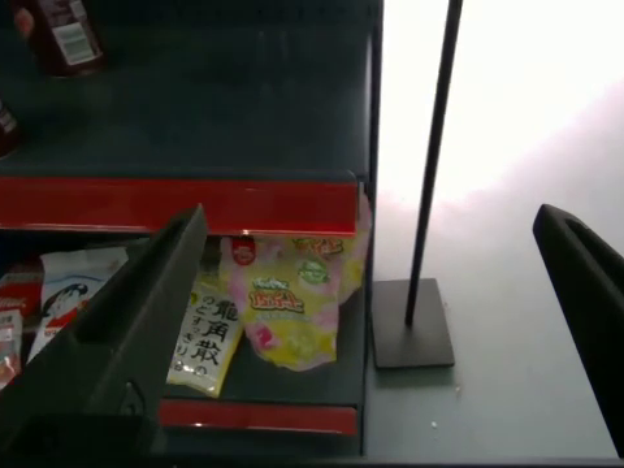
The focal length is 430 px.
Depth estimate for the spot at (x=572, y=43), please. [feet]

7.4

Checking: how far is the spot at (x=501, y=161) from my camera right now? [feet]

5.7

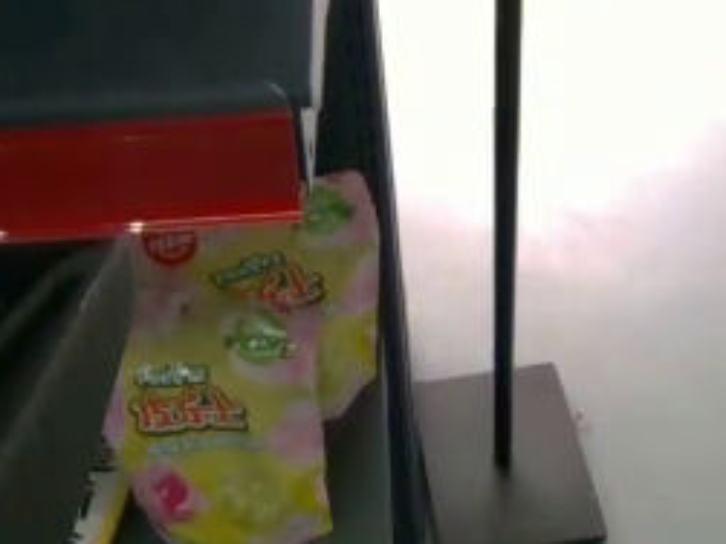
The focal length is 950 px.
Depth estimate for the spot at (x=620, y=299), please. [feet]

5.0

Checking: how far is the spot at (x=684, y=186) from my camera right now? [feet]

5.5

